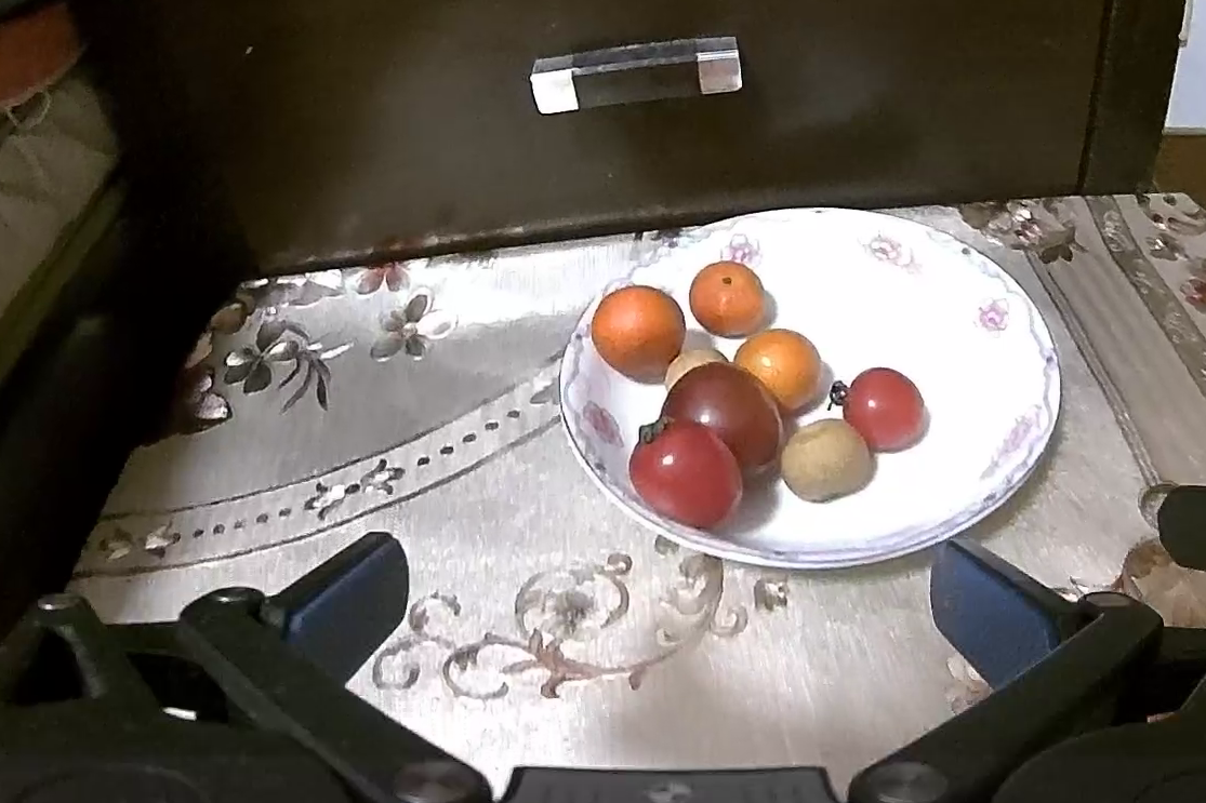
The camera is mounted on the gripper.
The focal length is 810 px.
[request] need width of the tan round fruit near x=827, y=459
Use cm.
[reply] 3.0 cm
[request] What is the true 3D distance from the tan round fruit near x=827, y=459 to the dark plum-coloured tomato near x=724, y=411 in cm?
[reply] 3.7 cm
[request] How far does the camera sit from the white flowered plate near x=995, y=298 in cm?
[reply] 29.4 cm
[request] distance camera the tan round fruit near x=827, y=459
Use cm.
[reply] 25.2 cm
